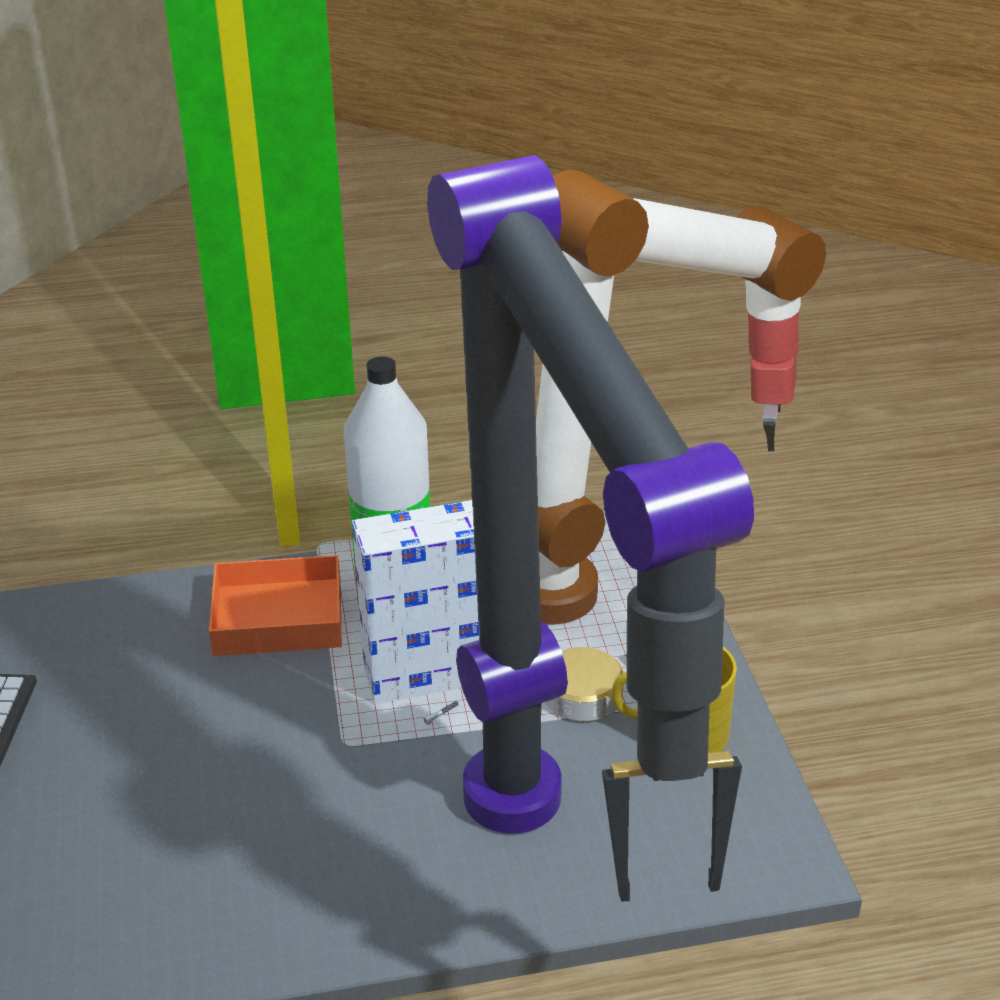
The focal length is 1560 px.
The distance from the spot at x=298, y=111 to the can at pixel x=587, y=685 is 208 cm.
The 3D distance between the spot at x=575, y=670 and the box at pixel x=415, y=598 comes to 19 cm.
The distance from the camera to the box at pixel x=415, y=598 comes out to 158 cm.
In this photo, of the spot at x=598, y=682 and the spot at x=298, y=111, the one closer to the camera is the spot at x=598, y=682.
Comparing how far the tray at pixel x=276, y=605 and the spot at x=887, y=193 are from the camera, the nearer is the tray at pixel x=276, y=605.
